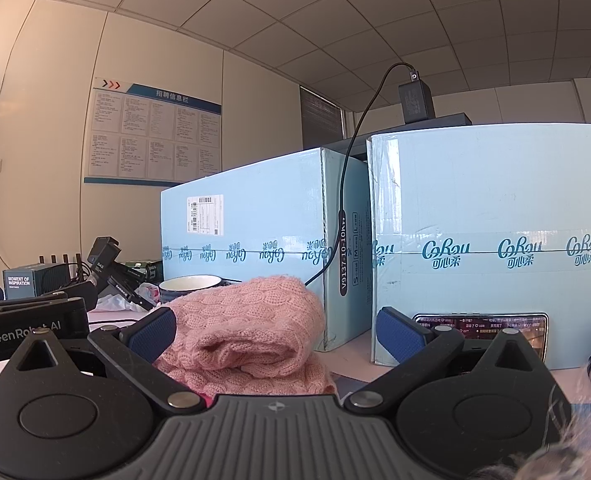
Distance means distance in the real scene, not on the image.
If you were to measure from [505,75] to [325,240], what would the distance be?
3.96 m

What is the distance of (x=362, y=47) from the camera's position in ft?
8.57

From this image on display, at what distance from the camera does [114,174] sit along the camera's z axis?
1.83 meters

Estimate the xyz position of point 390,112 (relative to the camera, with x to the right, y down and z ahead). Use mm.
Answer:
(1364, -1787, 4001)

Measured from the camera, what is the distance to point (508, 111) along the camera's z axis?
117.76 inches

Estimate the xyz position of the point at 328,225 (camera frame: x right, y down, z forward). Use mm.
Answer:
(43, -19, 402)

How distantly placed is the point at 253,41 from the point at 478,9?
2.10m

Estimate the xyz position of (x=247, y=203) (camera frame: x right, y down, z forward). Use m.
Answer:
(-0.078, -0.059, 0.498)

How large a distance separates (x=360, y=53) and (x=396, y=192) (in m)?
3.09

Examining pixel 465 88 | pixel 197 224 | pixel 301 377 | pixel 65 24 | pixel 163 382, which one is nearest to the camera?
pixel 163 382

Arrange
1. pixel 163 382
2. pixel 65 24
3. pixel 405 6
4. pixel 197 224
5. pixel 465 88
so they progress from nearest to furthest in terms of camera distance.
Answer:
1. pixel 163 382
2. pixel 197 224
3. pixel 65 24
4. pixel 405 6
5. pixel 465 88

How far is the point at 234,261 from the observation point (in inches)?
20.84

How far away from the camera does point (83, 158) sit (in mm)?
1647

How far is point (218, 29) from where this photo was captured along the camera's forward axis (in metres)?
2.20

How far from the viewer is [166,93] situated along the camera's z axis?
6.957ft

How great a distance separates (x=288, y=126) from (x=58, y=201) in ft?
8.09

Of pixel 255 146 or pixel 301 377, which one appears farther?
pixel 255 146

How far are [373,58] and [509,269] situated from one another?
326.8 cm

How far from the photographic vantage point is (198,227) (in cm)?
59.6

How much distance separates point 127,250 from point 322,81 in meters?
2.87

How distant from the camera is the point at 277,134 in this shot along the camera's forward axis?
3.13 meters

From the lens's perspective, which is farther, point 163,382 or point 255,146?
point 255,146

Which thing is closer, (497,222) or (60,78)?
(497,222)
